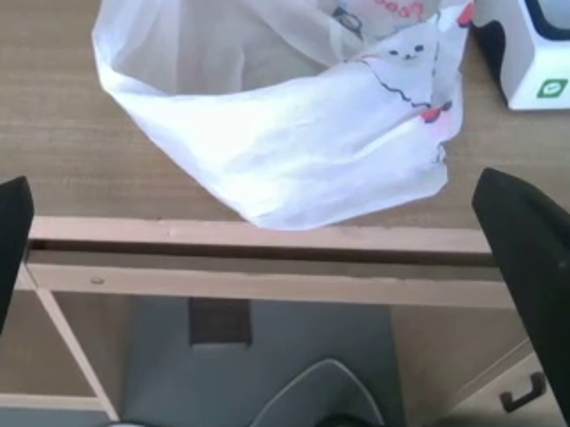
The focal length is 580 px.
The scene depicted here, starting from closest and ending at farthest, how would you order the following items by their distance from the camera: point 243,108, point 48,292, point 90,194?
1. point 243,108
2. point 90,194
3. point 48,292

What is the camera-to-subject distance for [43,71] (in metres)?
0.42

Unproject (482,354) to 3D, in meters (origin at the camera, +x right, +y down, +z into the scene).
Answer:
(0.232, 0.169, 0.737)

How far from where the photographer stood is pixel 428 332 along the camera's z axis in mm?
920

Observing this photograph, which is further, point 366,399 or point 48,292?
point 366,399

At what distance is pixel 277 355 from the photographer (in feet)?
3.42

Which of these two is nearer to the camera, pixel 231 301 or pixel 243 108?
pixel 243 108

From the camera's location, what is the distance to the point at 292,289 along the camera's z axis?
0.49 m

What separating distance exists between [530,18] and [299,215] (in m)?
0.22

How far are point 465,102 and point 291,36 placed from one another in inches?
5.53

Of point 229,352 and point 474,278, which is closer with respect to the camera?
point 474,278

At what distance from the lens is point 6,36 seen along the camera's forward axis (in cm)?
44.2

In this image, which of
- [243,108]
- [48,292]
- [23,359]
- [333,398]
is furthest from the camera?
[333,398]

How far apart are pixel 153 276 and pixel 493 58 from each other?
31.1cm

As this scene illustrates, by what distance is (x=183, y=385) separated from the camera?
99.0cm

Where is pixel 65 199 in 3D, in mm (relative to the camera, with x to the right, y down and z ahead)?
(-143, -9, 364)

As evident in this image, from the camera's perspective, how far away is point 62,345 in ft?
2.97

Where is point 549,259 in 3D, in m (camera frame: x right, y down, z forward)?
(0.045, 0.008, 0.109)

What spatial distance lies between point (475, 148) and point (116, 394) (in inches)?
27.80

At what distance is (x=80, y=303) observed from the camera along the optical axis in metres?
0.64

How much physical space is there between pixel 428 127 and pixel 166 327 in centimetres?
78.3

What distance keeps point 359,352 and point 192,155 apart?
0.83 metres

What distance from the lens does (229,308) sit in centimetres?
107.0
